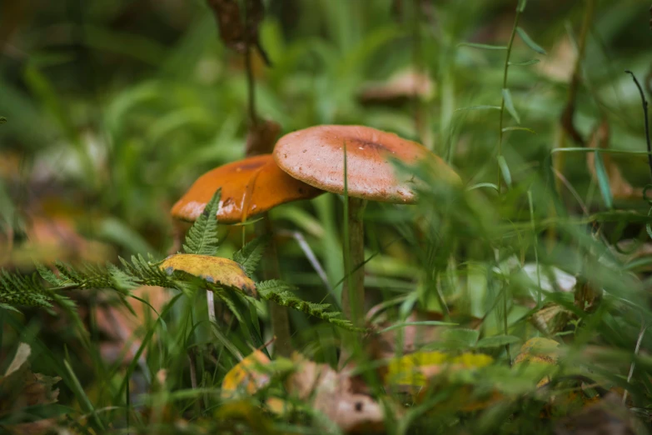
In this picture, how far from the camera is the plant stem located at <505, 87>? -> roughly 0.286 m
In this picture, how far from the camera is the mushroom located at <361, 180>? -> roughly 0.266 m
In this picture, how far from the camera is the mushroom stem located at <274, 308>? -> roughly 0.307 m
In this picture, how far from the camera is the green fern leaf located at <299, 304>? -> roughly 0.247 m
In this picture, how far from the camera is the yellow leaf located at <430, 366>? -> roughly 0.235 m
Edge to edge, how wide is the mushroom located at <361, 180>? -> roughly 0.076 m
